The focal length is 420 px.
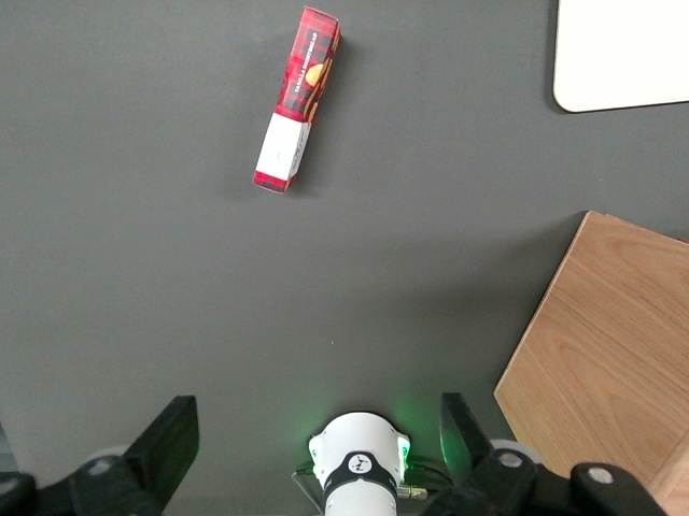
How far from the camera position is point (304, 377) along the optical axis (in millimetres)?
716

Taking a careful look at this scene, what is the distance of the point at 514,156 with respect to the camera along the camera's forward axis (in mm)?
599

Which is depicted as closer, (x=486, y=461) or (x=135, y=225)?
(x=486, y=461)

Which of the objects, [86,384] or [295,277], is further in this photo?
[86,384]

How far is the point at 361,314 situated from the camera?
0.678 metres

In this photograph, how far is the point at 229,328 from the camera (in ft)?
2.251

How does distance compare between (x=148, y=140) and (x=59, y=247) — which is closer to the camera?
(x=148, y=140)

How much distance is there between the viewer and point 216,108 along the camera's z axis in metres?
0.580

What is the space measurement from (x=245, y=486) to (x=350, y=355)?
0.351m

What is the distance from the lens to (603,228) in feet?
1.862

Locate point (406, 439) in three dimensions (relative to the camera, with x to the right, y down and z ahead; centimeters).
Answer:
(10.7, 32.1, 76.0)

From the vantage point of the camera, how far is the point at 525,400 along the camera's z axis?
62.7cm

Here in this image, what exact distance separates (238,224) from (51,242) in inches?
11.59

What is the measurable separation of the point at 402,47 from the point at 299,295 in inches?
15.23

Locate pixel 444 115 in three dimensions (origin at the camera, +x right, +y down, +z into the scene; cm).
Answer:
(13.5, -20.7, 58.2)

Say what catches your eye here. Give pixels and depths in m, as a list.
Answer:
- tray (624, 55): 0.556 m
- box (298, 99): 0.491 m

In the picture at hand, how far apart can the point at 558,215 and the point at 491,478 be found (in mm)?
614

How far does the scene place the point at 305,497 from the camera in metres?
0.803
